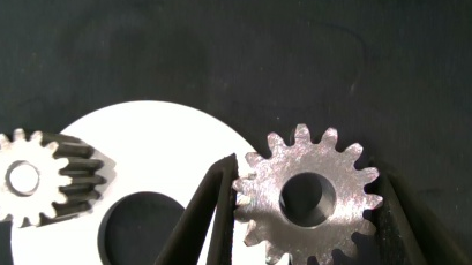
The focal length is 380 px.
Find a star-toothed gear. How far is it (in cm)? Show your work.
Pixel: (294, 222)
Edge pixels: (301, 124), (313, 256)
Size in pixels = sqrt((313 - 301)^2 + (256 - 124)^2) = 133 px
True size ≈ 3.7 cm
Distance from the camera = focal length * true size / size in pixels = 380 * 3.7 / 133 = 10.6 cm
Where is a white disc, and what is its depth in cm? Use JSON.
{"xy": [163, 141], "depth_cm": 18.0}
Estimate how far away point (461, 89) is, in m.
0.184
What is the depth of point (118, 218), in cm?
19.0
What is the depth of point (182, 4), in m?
0.186
